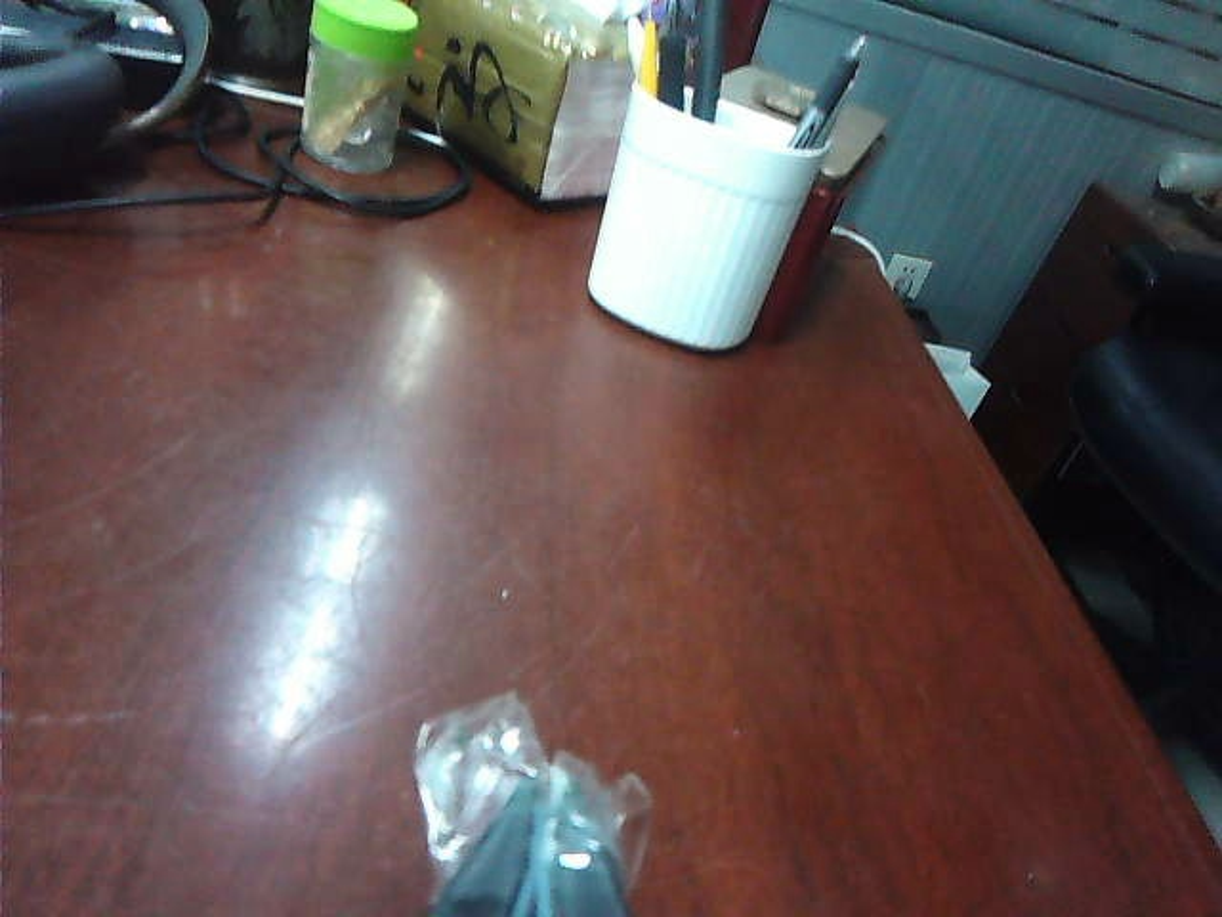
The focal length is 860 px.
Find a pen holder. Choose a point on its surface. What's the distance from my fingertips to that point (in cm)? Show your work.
Where the fingertips would meet: pixel (542, 808), depth ≈ 9.5 cm
Pen holder: pixel (707, 199), depth ≈ 36.7 cm
Ahead = object depth - fingertip depth = 36.7 - 9.5 = 27.2 cm
Right of the fingertips ≈ 4.3 cm
Down from the fingertips ≈ -14.9 cm
Total distance = √(ahead² + right² + down²) = √(27.2² + 4.3² + (-14.9)²) = 31.3 cm
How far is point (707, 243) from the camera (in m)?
0.379
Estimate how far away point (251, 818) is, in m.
0.192
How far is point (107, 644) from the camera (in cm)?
21.5
